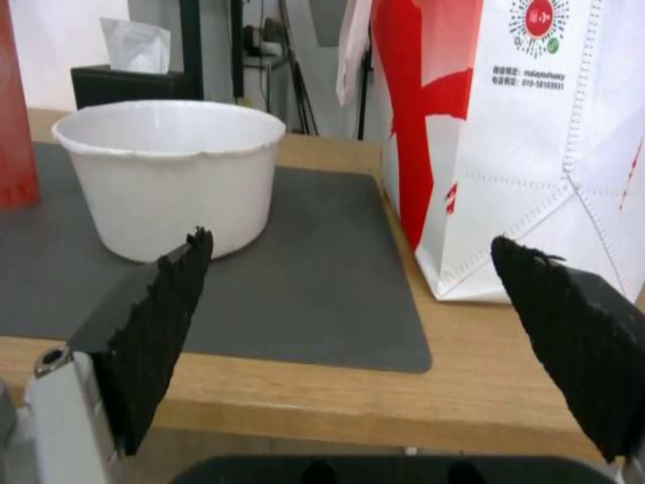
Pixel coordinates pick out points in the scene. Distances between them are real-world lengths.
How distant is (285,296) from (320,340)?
0.187 feet

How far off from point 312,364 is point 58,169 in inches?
20.26

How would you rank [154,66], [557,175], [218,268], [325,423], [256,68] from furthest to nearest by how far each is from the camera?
[256,68]
[154,66]
[218,268]
[557,175]
[325,423]

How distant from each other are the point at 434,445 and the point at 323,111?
3.18m

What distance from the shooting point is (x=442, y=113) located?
0.28m

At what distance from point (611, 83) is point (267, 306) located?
31.3 cm

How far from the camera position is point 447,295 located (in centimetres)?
31.6

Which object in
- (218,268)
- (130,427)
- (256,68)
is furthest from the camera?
(256,68)

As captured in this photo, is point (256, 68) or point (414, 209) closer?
point (414, 209)

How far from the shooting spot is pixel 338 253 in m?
0.38

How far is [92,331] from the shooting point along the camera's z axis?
0.246 ft

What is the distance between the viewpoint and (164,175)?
0.28 m

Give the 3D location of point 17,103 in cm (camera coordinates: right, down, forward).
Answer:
(-36.0, -12.2, 38.0)

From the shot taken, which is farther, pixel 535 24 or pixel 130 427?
pixel 535 24

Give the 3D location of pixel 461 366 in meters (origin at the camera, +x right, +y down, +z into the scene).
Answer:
(0.110, 0.074, 0.259)

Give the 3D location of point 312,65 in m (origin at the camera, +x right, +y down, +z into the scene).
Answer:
(-0.098, -1.250, 3.069)

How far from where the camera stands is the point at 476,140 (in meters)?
0.27

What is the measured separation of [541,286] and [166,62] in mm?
796

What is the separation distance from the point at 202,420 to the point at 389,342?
15.1cm

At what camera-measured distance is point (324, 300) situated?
12.31 inches

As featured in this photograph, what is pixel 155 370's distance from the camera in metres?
0.09

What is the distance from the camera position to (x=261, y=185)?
0.35 metres

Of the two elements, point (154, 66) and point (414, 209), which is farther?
point (154, 66)
